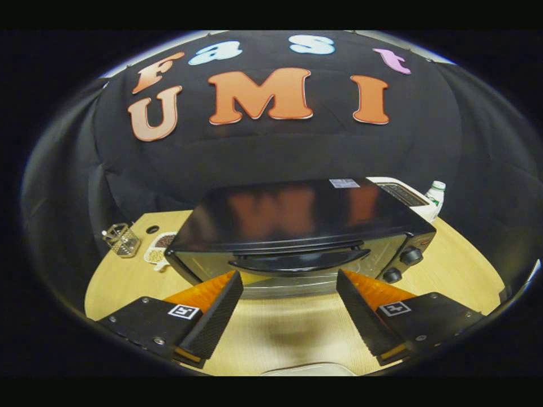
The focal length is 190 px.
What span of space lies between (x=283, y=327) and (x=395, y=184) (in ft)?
1.66

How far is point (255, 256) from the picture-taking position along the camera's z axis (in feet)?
0.65

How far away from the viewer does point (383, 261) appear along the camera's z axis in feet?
0.74

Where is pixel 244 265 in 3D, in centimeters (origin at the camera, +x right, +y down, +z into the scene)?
(-3.0, 7.6, 18.7)

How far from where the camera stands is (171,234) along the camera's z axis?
1.816 feet

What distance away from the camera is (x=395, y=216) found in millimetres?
226

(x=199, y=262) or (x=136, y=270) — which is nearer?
(x=199, y=262)

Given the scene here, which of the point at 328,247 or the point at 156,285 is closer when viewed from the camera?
the point at 328,247

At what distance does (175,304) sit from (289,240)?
0.500ft

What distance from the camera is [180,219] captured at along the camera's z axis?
0.67 m

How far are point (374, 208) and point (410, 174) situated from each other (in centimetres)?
62.9

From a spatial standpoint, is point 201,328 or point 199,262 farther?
point 199,262

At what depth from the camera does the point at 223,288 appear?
115mm

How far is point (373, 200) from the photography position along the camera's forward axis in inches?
11.05

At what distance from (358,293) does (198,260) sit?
0.616 ft

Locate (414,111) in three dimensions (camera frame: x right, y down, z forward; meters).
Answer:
(0.582, -0.461, 0.496)

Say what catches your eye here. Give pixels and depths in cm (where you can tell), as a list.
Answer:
- white bottle [435, 194]: 35.5 cm
- long dark handle [299, 260]: 18.6 cm
- white dish [158, 252]: 45.1 cm
- small clear container [122, 239]
- white appliance [405, 194]: 38.4 cm
- black toaster oven [301, 232]: 22.2 cm

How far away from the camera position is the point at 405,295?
7.7cm
